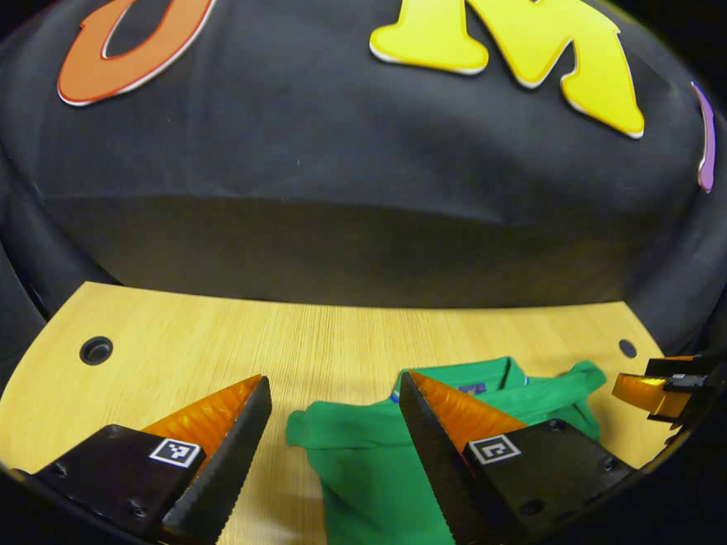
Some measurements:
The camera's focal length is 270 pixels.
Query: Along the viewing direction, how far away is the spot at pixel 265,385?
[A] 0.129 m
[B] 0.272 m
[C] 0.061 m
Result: A
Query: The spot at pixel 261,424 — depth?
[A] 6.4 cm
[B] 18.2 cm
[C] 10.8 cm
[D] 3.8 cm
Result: C
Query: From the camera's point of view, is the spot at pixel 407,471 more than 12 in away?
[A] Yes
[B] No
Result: B
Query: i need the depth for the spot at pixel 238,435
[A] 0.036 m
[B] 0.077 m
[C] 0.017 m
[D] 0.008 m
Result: B
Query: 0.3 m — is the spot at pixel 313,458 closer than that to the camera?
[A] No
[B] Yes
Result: B
